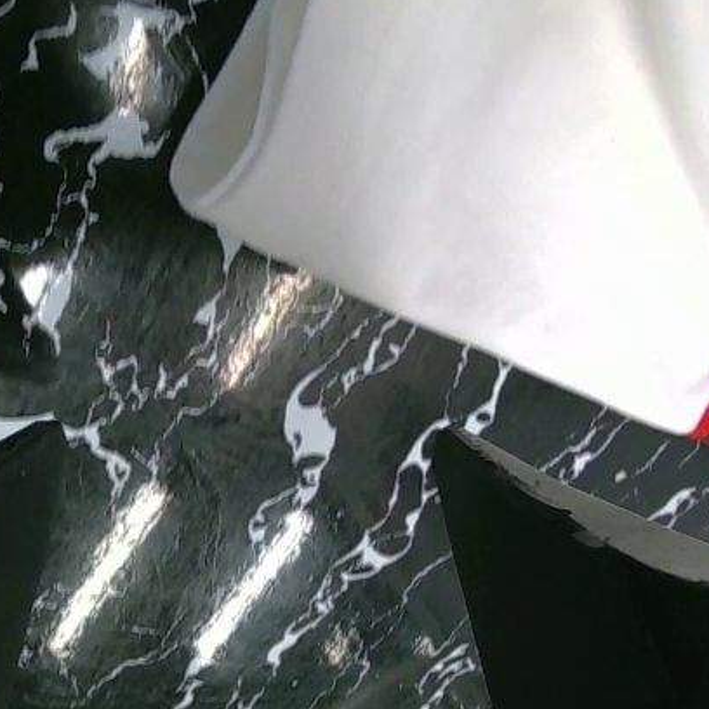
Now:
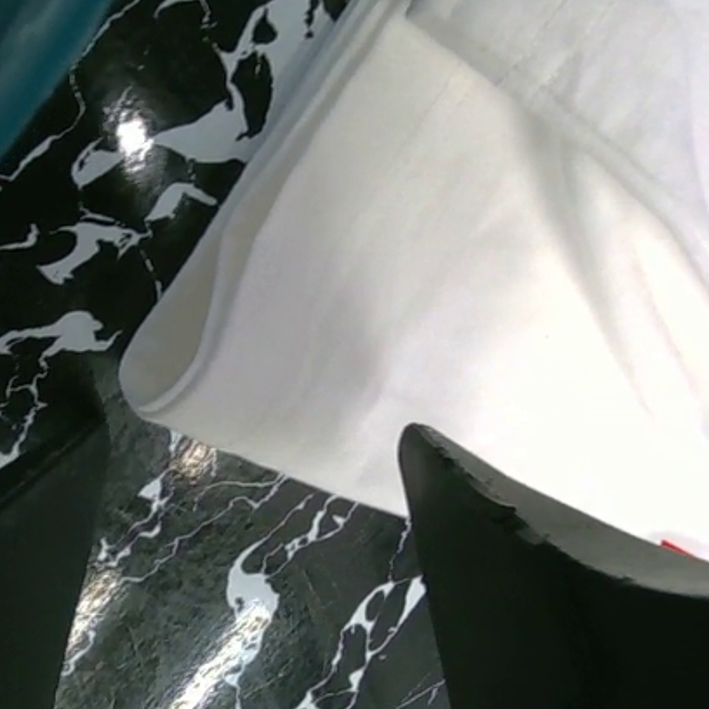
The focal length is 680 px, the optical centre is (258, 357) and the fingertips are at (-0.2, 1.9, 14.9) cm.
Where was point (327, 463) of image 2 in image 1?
[384, 279]
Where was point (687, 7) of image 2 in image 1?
out of view
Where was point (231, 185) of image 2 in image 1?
out of view
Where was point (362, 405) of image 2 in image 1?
[418, 216]
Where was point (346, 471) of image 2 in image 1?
[404, 288]
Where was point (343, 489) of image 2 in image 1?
[401, 307]
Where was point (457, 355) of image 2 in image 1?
[516, 160]
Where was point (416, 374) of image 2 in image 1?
[472, 181]
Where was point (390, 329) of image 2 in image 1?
[445, 129]
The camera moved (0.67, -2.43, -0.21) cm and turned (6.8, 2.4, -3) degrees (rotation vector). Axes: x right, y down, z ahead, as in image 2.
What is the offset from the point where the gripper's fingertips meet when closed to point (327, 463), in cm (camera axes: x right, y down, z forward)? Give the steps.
In image 1: (384, 279)
Lens distortion: small
Corrected for the turn = (384, 279) rotated by (-6.8, -2.4, 3) degrees = (356, 366)
Disparity in y = 366 - 463 = -97 px
Pixels from centre = 366 - 357 = 9 px
Depth = (focal length * move down - pixels from centre * move ahead) / disparity = (680 * (-2.43) - 9 * (-0.21)) / (-97) = (-1652.4 - (-1.89)) / (-97) = -1650.51 / (-97) = 17.0 cm
Right of the camera = (x - centre x) * depth / focal length = (327 - 258) * 17.0 / 680 = 1.7 cm
Down from the camera = (y - centre y) * depth / focal length = (463 - 357) * 17.0 / 680 = 2.6 cm
From the fingertips = (right, down, depth) - fingertips = (1.7, 2.6, 17.0) - (-0.2, 1.9, 14.9) = (1.9, 0.7, 2.1) cm
Between the fingers? no
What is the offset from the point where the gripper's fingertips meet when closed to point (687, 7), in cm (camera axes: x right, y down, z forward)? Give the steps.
In image 1: out of view, so can't triangulate
Depth ≈ 14.8 cm
Right of the camera ≈ 9.5 cm
Down from the camera ≈ -7.7 cm
From the fingertips = (right, down, depth) - fingertips = (9.5, -7.7, 14.8) - (-0.2, 1.9, 14.9) = (9.7, -9.6, -0.1) cm
Between the fingers? no
